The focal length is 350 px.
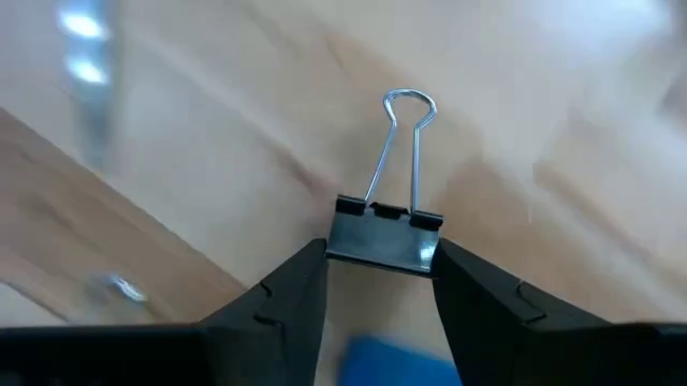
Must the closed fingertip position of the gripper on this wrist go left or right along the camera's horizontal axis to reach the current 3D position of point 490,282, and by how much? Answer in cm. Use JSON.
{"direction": "right", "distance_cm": 2.0}

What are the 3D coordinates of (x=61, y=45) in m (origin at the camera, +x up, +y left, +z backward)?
(0.050, 0.097, -0.116)

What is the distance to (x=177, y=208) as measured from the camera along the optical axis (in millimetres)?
118

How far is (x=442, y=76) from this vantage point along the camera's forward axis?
0.124 metres

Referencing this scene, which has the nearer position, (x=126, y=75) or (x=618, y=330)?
(x=618, y=330)

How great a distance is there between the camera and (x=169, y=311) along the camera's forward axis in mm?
117

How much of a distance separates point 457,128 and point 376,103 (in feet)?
0.100

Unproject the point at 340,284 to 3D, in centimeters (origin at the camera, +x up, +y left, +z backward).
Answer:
(-3.2, 0.3, -12.1)

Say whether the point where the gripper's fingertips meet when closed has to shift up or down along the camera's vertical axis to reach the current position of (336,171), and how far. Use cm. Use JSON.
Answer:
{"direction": "up", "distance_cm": 2.6}

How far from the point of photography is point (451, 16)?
124 mm

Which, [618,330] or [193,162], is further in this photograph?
[193,162]

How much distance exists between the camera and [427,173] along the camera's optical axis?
123mm

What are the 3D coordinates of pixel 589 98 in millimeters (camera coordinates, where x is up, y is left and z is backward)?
(35, -88, -127)

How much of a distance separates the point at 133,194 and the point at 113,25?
2.30 inches

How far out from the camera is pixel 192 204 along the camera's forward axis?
0.388 ft

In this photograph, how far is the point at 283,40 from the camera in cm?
12.1

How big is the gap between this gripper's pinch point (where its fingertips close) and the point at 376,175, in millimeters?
28

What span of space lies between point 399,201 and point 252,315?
7.3 centimetres

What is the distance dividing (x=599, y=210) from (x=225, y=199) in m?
0.134

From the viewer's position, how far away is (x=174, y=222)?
0.118 meters

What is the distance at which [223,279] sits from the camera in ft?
0.388

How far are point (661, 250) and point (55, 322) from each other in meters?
0.215

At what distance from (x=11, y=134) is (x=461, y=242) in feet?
0.516

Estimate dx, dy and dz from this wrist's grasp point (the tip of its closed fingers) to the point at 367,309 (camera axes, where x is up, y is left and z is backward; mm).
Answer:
(-22, 4, -12)
